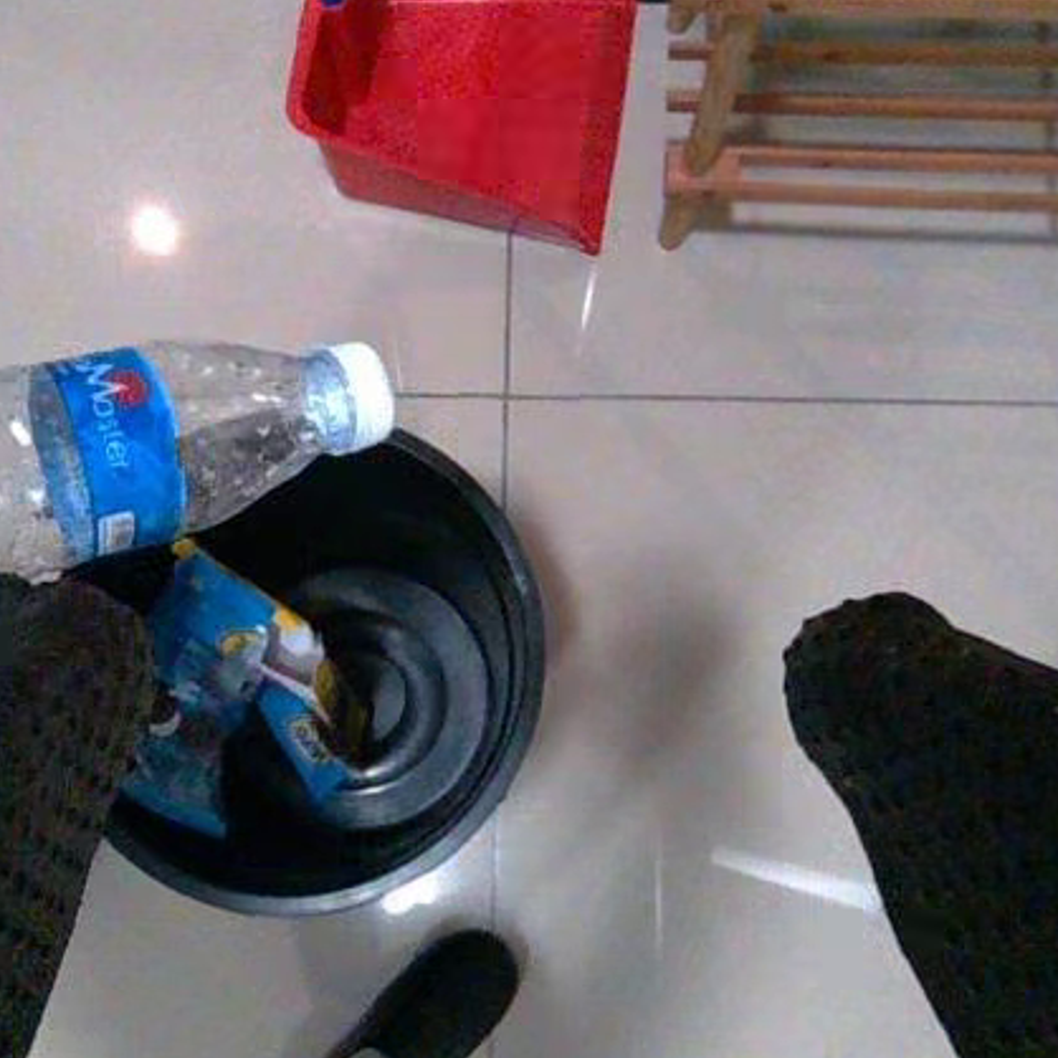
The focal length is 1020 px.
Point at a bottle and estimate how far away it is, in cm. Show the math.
Pixel: (16, 469)
Edge pixels: (58, 363), (89, 558)
Size in the image = sqrt((89 - 58)**2 + (558 - 363)**2) = 197 px
Physical size ~ 4.6 cm
Depth = focal length * physical size / size in the image = 1020 * 4.6 / 197 = 23.8 cm
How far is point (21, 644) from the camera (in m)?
0.083
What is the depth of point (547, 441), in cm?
73.2
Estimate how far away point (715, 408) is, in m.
0.725
